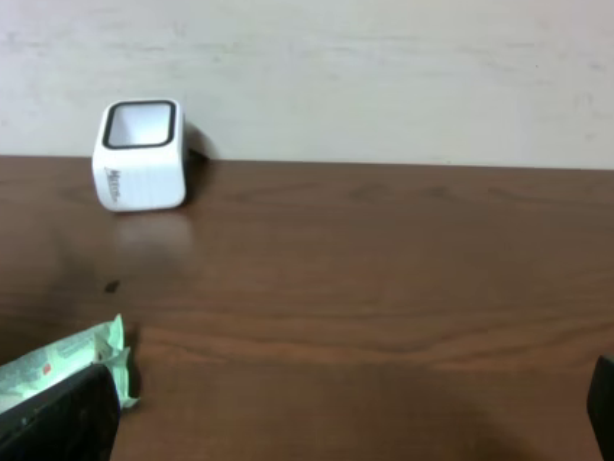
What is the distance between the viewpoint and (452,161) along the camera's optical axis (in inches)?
22.68

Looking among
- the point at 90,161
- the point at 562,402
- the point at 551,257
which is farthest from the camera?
the point at 90,161

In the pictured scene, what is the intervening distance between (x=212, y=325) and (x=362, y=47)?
0.346 meters

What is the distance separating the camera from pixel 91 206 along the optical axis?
1.685ft

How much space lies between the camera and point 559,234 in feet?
1.451

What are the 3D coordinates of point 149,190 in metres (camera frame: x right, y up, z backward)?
(-0.156, 0.040, -0.484)

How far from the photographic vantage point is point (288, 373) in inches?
12.14

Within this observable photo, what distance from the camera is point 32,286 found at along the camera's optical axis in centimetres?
40.1

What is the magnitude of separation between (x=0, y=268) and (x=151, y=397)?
22.0 cm

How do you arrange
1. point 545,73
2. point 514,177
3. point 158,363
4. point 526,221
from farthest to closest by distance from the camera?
point 514,177 > point 545,73 > point 526,221 > point 158,363

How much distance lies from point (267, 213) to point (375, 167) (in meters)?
0.168

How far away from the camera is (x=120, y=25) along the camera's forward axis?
53.8 cm

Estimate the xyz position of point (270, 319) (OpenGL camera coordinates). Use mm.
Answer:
(-26, -66, -353)

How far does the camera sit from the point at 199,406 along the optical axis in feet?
0.951

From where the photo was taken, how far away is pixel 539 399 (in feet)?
0.918

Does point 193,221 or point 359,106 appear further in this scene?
point 359,106

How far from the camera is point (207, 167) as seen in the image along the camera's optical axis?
0.597 metres

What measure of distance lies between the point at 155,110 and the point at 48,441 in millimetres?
488

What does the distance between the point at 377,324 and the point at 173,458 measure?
160mm

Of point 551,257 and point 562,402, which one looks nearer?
point 562,402

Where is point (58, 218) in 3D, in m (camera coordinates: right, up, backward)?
(-0.249, 0.012, -0.494)

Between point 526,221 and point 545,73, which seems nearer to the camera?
point 526,221

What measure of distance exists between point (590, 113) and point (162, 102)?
1.609 ft
